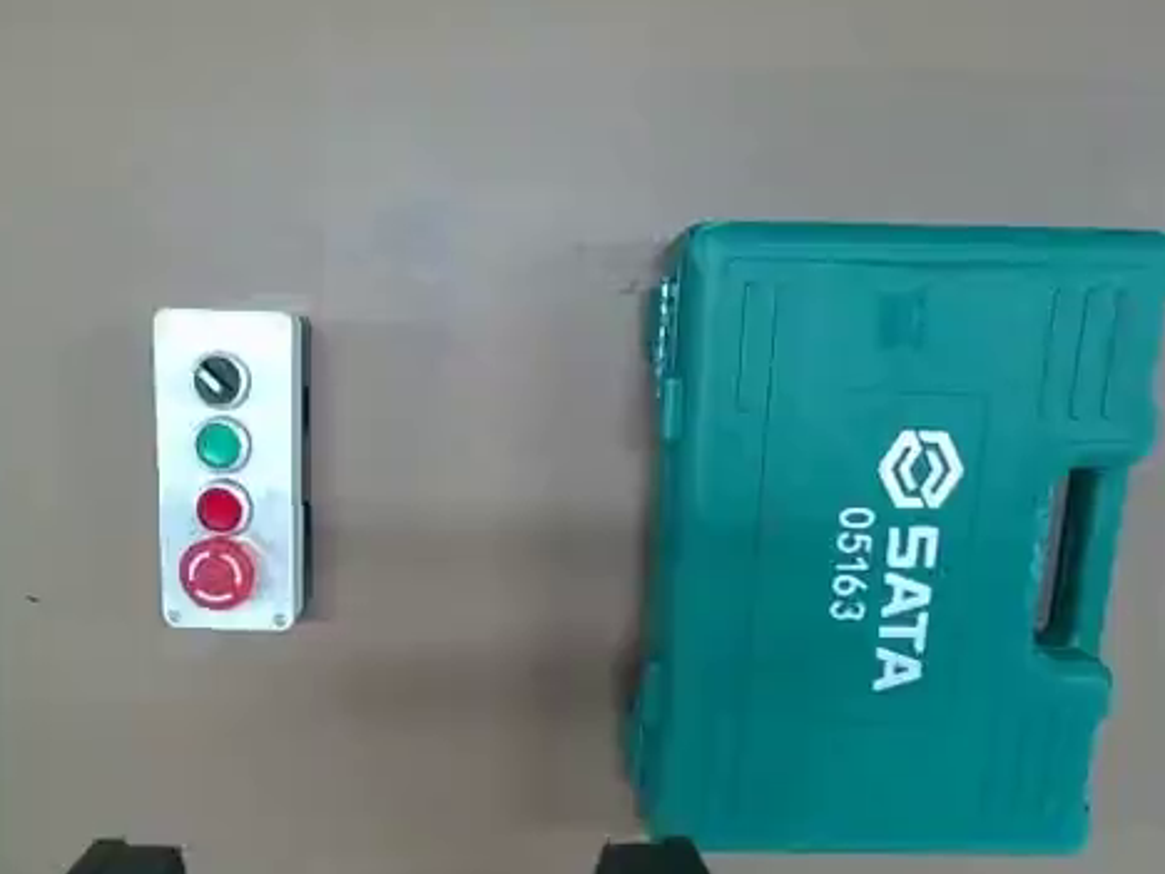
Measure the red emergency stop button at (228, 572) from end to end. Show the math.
Actual size ≈ 3.8 cm
Opposite edges: (180, 572), (255, 572)
Size in pixels = 255 − 180 = 75 px
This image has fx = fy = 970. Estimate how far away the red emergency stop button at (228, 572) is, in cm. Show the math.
Depth = focal length × actual size ÷ size in pixels = 970 × 3.8 ÷ 75 = 49.1 cm
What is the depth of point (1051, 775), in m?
0.528
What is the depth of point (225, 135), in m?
0.532
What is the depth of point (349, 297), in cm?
54.9
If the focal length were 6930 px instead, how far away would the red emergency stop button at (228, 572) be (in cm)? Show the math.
Depth = focal length × actual size ÷ size in pixels = 6930 × 3.8 ÷ 75 = 351.1 cm
